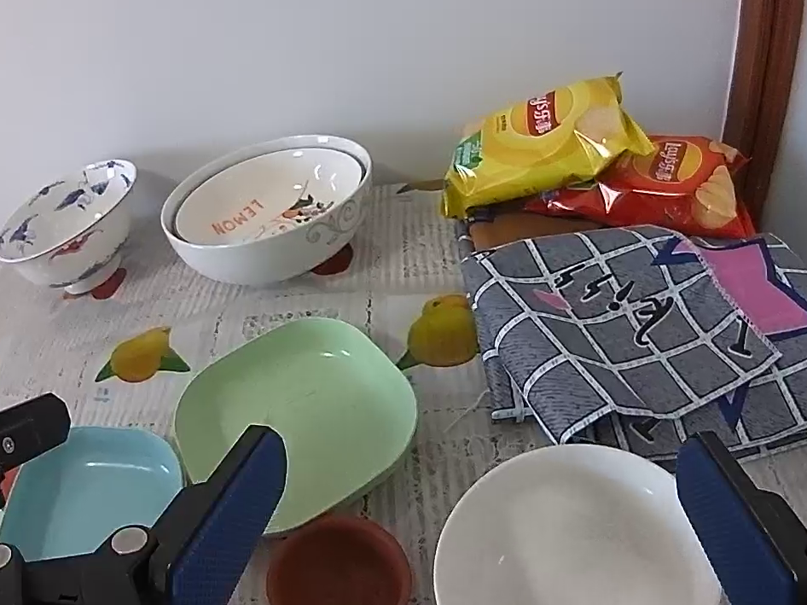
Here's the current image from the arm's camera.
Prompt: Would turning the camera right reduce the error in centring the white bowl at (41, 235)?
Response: no

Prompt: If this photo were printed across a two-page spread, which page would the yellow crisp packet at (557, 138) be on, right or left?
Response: right

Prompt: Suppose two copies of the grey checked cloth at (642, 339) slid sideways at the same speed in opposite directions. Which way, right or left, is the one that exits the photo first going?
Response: right

